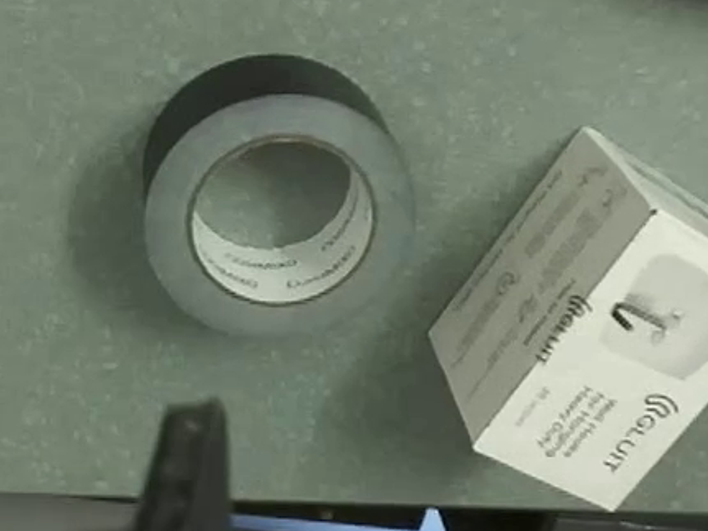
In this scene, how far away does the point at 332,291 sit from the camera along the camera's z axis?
0.532 metres

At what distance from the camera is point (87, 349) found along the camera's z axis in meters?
0.588

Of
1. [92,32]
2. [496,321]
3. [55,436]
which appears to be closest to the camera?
[92,32]

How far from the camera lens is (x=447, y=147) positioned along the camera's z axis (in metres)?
0.568

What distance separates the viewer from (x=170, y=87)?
53.3 cm

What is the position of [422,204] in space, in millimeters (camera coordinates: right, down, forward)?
(33, -29, 579)

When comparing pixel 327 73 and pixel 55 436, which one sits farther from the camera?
pixel 55 436

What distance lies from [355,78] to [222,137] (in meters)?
0.082

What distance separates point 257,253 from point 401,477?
0.168 meters

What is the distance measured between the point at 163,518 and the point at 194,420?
0.084 feet

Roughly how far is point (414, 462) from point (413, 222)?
18.1 cm

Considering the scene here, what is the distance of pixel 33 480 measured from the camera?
62.2cm

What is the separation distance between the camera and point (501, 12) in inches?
21.30

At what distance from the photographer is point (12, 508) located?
36.55 inches

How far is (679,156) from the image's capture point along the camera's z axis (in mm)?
588

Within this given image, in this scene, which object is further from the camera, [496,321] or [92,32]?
[496,321]

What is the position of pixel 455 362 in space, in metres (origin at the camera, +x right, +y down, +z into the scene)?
(0.048, 0.046, 0.573)

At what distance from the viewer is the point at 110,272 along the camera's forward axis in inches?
22.45

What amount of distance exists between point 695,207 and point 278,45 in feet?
0.664

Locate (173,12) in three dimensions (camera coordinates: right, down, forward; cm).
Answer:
(-7.8, -10.8, 51.7)

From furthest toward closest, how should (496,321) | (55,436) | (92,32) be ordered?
1. (55,436)
2. (496,321)
3. (92,32)

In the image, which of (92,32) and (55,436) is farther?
(55,436)

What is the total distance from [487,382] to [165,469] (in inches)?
16.13
